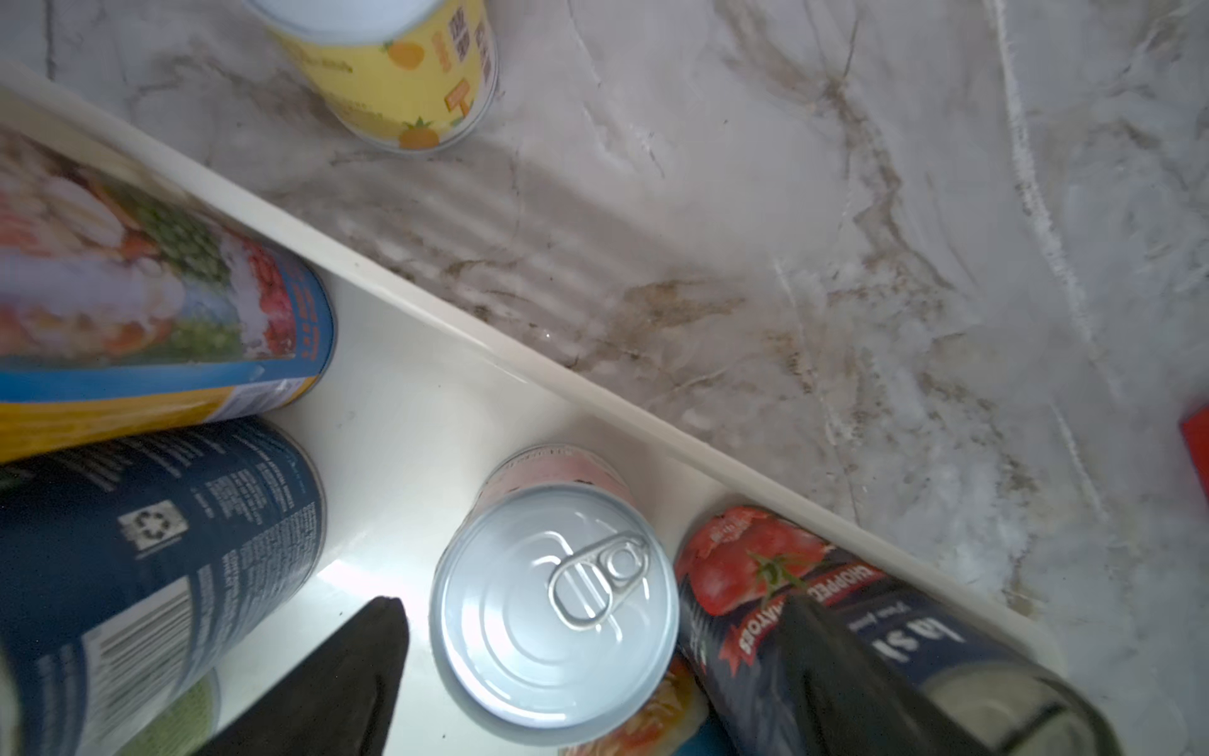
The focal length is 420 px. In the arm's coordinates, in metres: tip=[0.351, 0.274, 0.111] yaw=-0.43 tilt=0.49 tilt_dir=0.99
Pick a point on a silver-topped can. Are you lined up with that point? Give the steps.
Silver-topped can: at (556, 612)
Spot straight below the gripper: (589, 556)
Offset right in the image ~ -0.009 m
Offset up in the image ~ -0.015 m
Image right, in the arm's axes = (cos(yaw), sin(yaw)) = (cos(-0.43), sin(-0.43)) = (0.909, -0.417)
Image up, in the arm's axes = (-sin(yaw), cos(yaw)) = (0.417, 0.909)
Move = offset right * image right + offset up * image up = -0.009 * (0.909, -0.417) + (-0.015) * (0.417, 0.909) = (-0.014, -0.010) m
New position = tip + move = (0.351, 0.274) + (-0.014, -0.010) = (0.337, 0.264) m
Length of the move = sqrt((-0.014)**2 + (-0.010)**2) = 0.017 m
Lined up (within 0.02 m)? 0.017 < 0.02, so yes
